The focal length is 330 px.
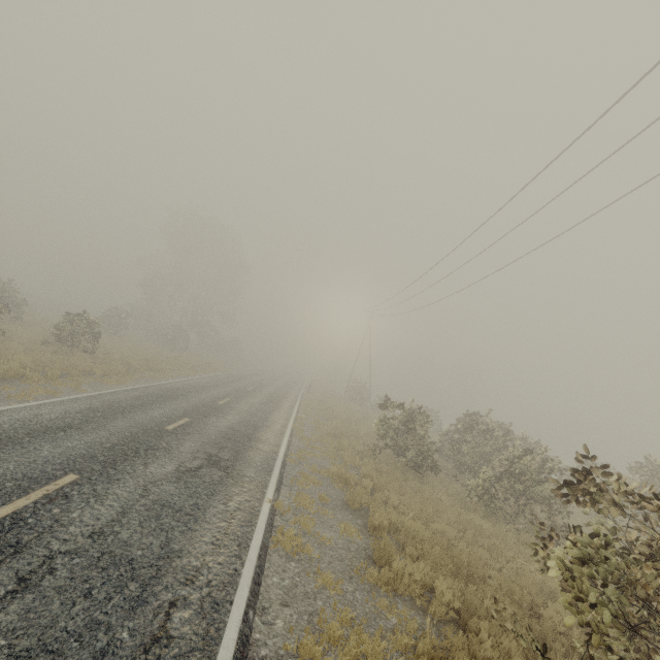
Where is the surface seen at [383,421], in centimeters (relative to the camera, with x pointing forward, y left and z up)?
(1470, -237, -406)

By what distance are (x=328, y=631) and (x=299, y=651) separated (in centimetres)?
55

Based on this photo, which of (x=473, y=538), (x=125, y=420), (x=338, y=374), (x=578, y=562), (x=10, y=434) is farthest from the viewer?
(x=338, y=374)

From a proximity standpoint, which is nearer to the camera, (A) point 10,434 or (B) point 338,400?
(A) point 10,434

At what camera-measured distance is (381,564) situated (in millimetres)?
6746

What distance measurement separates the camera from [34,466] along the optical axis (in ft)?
20.2

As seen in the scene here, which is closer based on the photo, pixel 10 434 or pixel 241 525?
pixel 241 525

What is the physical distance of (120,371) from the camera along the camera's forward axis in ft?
56.1

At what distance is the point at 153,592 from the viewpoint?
4.24 m

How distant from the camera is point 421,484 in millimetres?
13383

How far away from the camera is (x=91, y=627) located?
3545 mm

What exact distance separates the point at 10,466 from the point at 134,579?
3.63 meters

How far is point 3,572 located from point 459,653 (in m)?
5.79

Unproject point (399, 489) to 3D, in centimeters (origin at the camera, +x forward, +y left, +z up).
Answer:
(1166, -246, -563)

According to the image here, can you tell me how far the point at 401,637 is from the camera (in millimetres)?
4828

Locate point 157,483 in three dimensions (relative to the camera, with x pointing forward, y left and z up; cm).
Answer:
(689, 360, -320)

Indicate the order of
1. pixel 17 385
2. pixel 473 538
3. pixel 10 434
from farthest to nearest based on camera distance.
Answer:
1. pixel 17 385
2. pixel 473 538
3. pixel 10 434

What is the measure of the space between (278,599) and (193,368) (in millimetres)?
24133

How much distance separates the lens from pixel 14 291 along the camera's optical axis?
22.4m

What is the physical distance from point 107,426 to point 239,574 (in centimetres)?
633

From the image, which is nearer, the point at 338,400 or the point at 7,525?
the point at 7,525

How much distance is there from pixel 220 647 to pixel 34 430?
22.6ft

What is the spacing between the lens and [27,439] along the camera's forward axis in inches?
280
